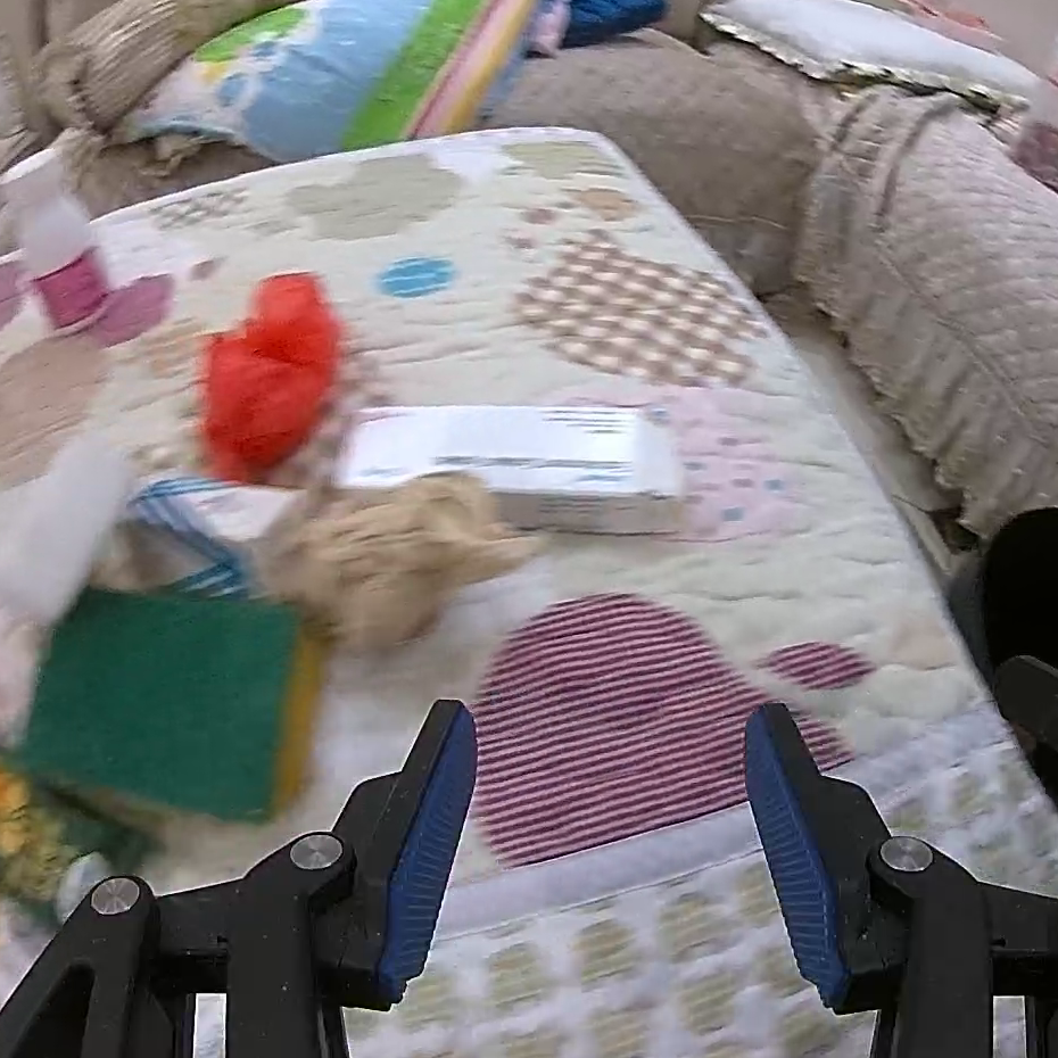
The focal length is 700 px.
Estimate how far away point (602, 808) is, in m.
0.200
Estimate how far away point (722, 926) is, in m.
0.181
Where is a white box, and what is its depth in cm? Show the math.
Position in the image: (517, 469)
Opposite edges: (336, 457), (684, 474)
Size in pixels = sqrt((684 - 336)^2 + (474 - 457)^2) = 348 px
Actual size: about 12.8 cm
Distance from the camera = focal length * actual size / size in pixels = 700 * 12.8 / 348 = 25.7 cm
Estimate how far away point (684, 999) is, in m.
0.167
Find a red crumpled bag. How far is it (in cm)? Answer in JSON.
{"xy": [269, 375], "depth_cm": 23.2}
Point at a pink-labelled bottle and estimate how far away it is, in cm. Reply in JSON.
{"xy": [56, 250], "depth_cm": 26.7}
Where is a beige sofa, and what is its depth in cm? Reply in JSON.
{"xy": [1017, 336], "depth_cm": 73.0}
